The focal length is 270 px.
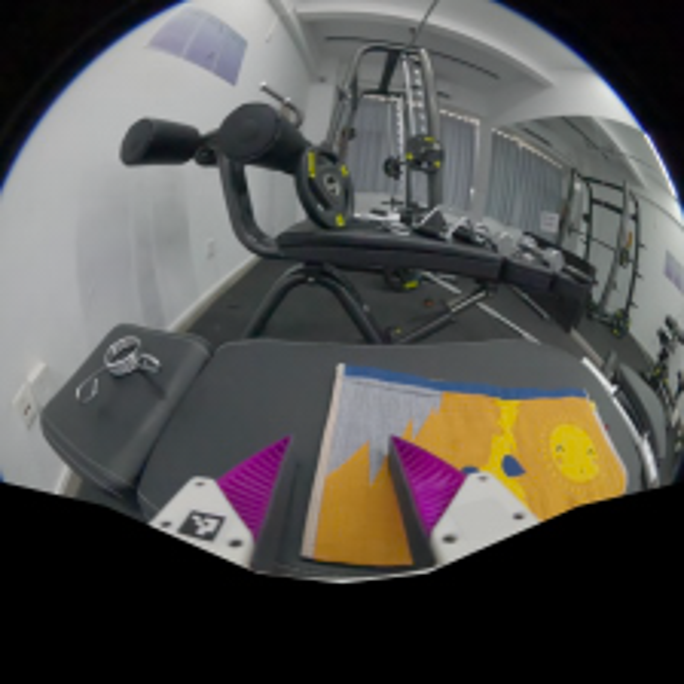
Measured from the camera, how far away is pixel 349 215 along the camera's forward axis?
2.401 feet

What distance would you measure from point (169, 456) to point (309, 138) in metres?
4.145

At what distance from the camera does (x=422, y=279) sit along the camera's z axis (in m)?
2.132

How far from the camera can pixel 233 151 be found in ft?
1.267

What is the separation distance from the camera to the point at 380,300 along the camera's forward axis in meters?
1.794

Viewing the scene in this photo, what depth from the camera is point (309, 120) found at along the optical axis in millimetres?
2826

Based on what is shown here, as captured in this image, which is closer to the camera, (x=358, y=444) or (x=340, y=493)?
(x=340, y=493)

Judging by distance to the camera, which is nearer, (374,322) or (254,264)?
(374,322)

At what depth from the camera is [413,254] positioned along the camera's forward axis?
65.3 cm

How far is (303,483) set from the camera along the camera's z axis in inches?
6.92

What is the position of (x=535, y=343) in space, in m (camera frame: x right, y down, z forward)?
(0.329, 0.004, 0.367)

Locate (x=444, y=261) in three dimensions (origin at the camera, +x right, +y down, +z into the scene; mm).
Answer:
(276, -217, 667)

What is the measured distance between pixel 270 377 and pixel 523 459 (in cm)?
27.0

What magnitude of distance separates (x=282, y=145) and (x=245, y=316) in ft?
3.728

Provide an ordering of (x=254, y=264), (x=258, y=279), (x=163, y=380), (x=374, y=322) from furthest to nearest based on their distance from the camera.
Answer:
1. (x=254, y=264)
2. (x=258, y=279)
3. (x=374, y=322)
4. (x=163, y=380)

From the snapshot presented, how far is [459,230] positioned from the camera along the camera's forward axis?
0.782 m

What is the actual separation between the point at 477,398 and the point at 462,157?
5.064 meters

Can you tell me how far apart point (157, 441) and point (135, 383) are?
97 millimetres

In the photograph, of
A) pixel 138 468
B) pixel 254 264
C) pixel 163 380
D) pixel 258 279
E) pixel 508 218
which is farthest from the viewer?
pixel 508 218

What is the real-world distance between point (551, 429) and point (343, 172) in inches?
31.34

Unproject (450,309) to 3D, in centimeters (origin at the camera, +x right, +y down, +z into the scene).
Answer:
(37.6, -10.9, 87.8)

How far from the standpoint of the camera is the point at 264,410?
23.4 centimetres

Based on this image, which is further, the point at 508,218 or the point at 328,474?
the point at 508,218
